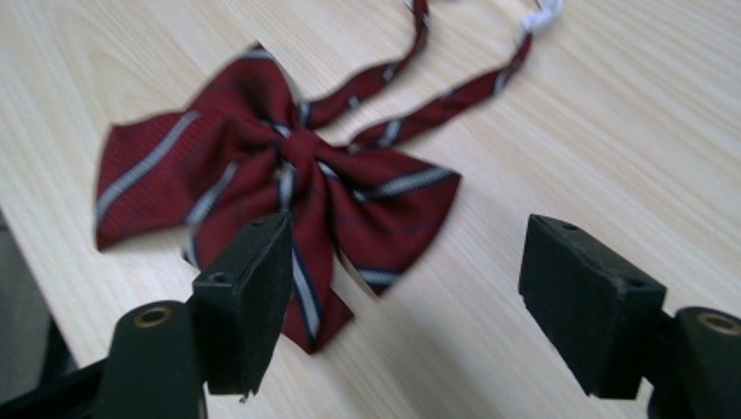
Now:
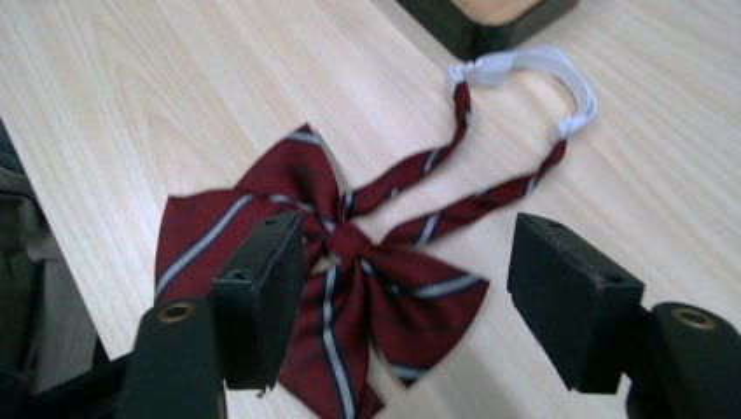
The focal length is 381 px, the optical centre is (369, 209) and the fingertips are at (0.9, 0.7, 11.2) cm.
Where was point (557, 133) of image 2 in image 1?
[521, 30]
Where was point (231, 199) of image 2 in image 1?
[177, 117]
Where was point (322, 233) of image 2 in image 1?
[276, 139]
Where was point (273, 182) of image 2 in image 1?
[223, 99]
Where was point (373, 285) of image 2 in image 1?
[334, 187]
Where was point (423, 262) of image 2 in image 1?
[389, 160]
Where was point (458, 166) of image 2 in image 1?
[420, 74]
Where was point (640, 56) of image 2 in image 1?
out of view
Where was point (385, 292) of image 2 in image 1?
[349, 195]
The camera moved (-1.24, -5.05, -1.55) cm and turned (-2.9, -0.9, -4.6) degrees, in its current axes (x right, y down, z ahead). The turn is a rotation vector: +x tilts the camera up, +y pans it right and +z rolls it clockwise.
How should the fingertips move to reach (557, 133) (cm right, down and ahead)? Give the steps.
In image 1: (521, 30)
Lens distortion: small
With the camera's turn undone = (521, 30) rotated by (2.9, 0.9, 4.6) degrees = (547, 18)
Parallax in y = 18 - 133 = -115 px
Pixels from centre = 18 - 209 = -191 px
Depth = (focal length * move down - pixels from centre * move ahead) / parallax = (381 * (-5.05) - (-191) * (-1.55)) / (-115) = (-1924.05 - 296.05) / (-115) = -2220.1 / (-115) = 19.3 cm
Right of the camera = (x - centre x) * depth / focal length = (557 - 369) * 19.3 / 381 = 9.5 cm
Down from the camera = (y - centre y) * depth / focal length = (133 - 209) * 19.3 / 381 = -3.8 cm
Offset = (right, down, depth) - fingertips = (9.5, -3.8, 19.3) - (0.9, 0.7, 11.2) = (8.6, -4.5, 8.1) cm
Between the fingers? no
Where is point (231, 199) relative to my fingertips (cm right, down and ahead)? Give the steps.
In image 1: (177, 117)
Lens distortion: small
With the camera's turn undone = (177, 117) rotated by (2.9, 0.9, 4.6) degrees = (191, 82)
Parallax in y = 82 - 199 = -117 px
Pixels from centre = 82 - 209 = -127 px
Depth = (focal length * move down - pixels from centre * move ahead) / parallax = (381 * (-5.05) - (-127) * (-1.55)) / (-117) = (-1924.05 - 196.85) / (-117) = -2120.9 / (-117) = 18.1 cm
Right of the camera = (x - centre x) * depth / focal length = (231 - 369) * 18.1 / 381 = -6.6 cm
Down from the camera = (y - centre y) * depth / focal length = (199 - 209) * 18.1 / 381 = -0.5 cm
Offset = (right, down, depth) - fingertips = (-6.6, -0.5, 18.1) - (0.9, 0.7, 11.2) = (-7.5, -1.2, 6.9) cm
Between the fingers? no
